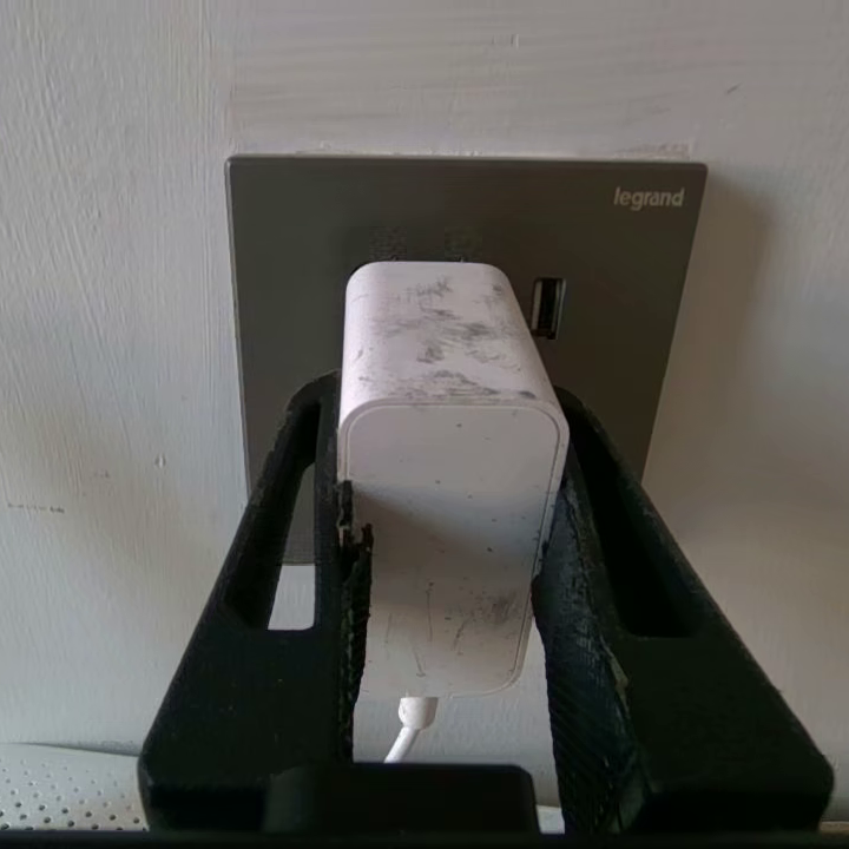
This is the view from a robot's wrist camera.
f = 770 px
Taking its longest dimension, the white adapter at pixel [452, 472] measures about 7.3 centimeters.
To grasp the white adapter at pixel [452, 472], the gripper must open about 2.8 centimeters.
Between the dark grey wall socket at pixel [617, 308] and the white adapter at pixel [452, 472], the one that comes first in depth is the white adapter.
